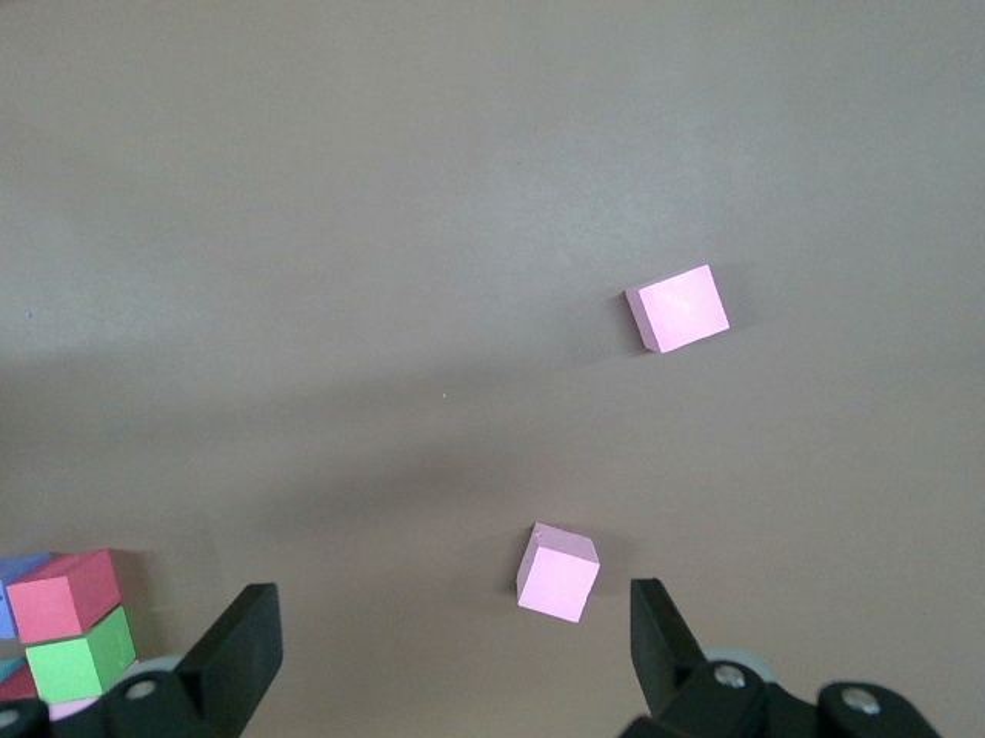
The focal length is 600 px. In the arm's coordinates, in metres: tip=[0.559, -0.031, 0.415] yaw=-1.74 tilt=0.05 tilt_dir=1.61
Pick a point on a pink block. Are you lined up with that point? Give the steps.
Pink block: at (559, 569)
Spot straight below the gripper: (500, 378)
Error right in the image ≈ 0.054 m
Error up in the image ≈ -0.168 m
Image right, in the arm's axes = (cos(yaw), sin(yaw)) = (cos(-1.74), sin(-1.74)) = (-0.168, -0.986)
Image up, in the arm's axes = (-sin(yaw), cos(yaw)) = (0.986, -0.168)
Move = error right * image right + error up * image up = 0.054 * (-0.168, -0.986) + (-0.168) * (0.986, -0.168) = (-0.175, -0.025) m
Goal = tip + move = (0.559, -0.031) + (-0.175, -0.025) = (0.384, -0.056) m
Distance to move = sqrt((-0.175)^2 + (-0.025)^2) = 0.177 m
Lined up (within 0.02 m)? 0.177 >= 0.02, so no
